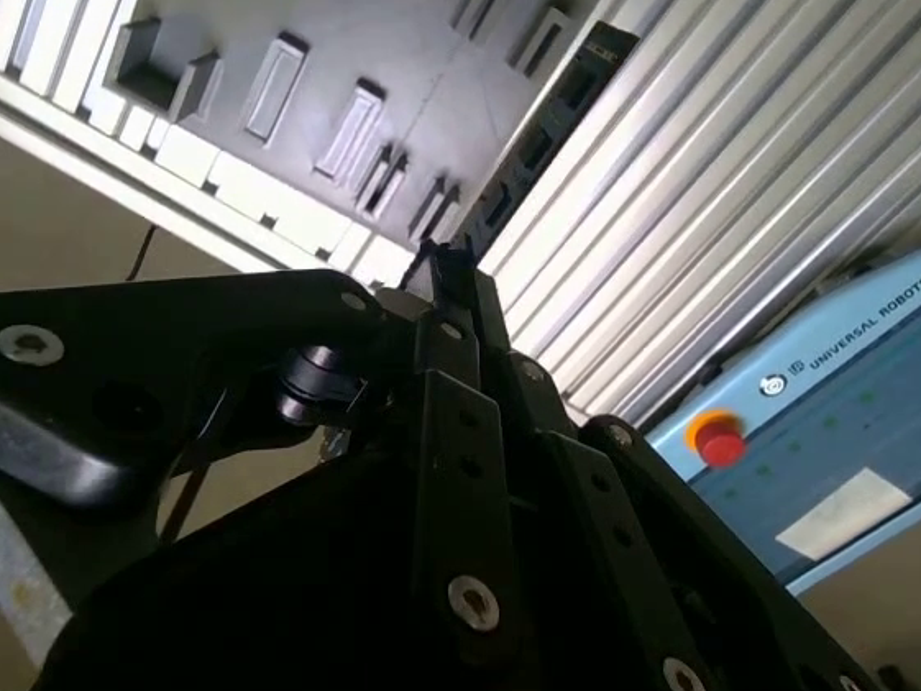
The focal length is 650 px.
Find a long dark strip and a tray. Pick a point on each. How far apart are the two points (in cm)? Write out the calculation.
Long dark strip: at (557, 118), depth: about 15.0 cm
Tray: at (384, 12), depth: about 33.7 cm
Offset across the image: about 12.6 cm
Depth offset = 33.7 - 15.0 = 18.7 cm
Distance = sqrt(offset across the image^2 + depth offset^2) = sqrt(12.6^2 + 18.7^2) = 22.5 cm
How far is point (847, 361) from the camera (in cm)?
40.5
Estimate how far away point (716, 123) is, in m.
0.370
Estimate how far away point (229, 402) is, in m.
0.095
